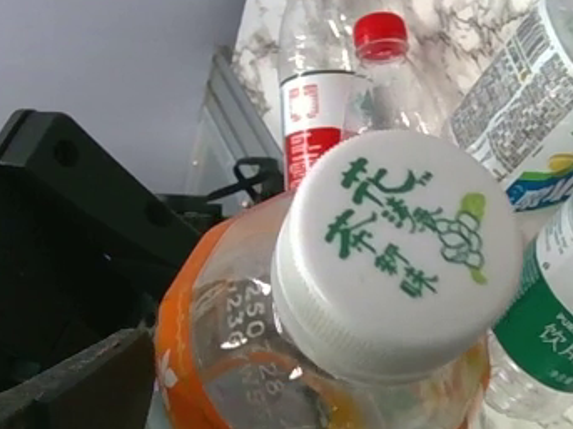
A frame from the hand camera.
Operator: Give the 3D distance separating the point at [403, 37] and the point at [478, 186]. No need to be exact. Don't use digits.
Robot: thirty-six centimetres
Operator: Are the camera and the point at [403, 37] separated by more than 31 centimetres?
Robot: yep
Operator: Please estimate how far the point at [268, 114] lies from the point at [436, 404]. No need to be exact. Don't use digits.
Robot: fifty-eight centimetres
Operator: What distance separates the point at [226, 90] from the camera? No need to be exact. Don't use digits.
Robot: seventy-seven centimetres
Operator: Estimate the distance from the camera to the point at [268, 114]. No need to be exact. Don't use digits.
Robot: sixty-eight centimetres
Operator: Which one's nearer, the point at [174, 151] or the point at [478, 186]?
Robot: the point at [478, 186]
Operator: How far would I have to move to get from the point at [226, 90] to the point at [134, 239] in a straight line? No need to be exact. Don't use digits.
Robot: fifty-seven centimetres
